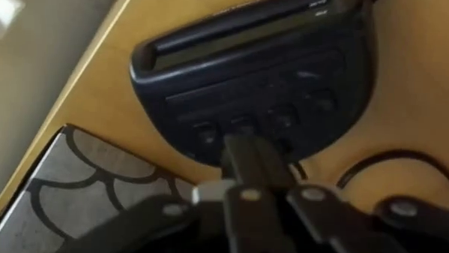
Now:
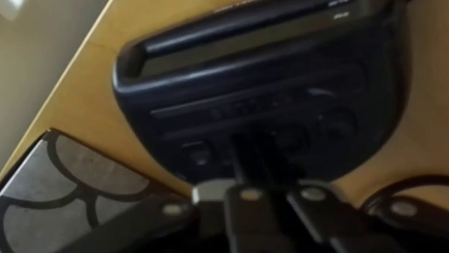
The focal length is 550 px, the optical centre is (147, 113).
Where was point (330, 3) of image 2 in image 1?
[310, 4]
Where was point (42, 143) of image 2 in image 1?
[61, 135]
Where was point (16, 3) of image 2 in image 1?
[5, 22]
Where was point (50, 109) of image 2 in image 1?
[65, 107]
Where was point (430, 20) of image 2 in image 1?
[390, 18]
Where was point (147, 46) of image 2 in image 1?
[157, 46]
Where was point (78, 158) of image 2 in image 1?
[93, 147]
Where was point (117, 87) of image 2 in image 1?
[135, 79]
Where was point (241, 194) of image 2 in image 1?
on the gripper
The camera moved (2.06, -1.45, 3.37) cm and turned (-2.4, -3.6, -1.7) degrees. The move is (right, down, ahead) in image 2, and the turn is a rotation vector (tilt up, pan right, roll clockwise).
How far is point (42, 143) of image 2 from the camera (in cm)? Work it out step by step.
Same point in image 1: (61, 135)
Lens distortion: small
Without the rotation = (61, 135) rotated by (2.4, 3.6, 1.7) degrees = (96, 110)
Shift in x = 96 - 42 = 54 px
Pixels from centre = 96 - 147 = -51 px
Depth = (focal length * move right - pixels from centre * move ahead) / shift = (550 * 2.06 - (-51) * 3.37) / 54 = (1133 - (-171.87)) / 54 = 1304.87 / 54 = 24.2 cm
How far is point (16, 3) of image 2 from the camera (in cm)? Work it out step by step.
Same point in image 1: (5, 22)
Lens distortion: small
Without the rotation = (5, 22) rotated by (2.4, 3.6, 1.7) degrees = (43, -4)
Shift in x = 43 - 16 = 27 px
Pixels from centre = 43 - 147 = -104 px
Depth = (focal length * move right - pixels from centre * move ahead) / shift = (550 * 2.06 - (-104) * 3.37) / 27 = (1133 - (-350.48)) / 27 = 1483.48 / 27 = 54.9 cm
